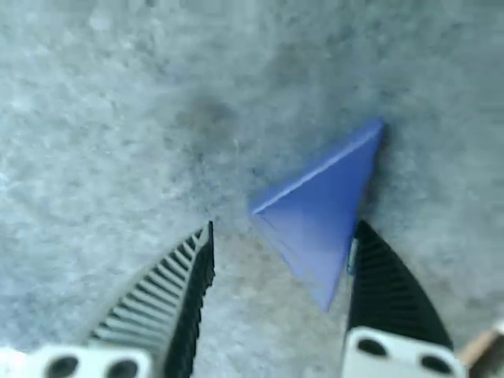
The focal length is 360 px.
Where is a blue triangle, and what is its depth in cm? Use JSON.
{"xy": [307, 216], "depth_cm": 10.5}
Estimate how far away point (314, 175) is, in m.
0.100
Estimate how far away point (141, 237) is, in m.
0.120
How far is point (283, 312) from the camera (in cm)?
12.8
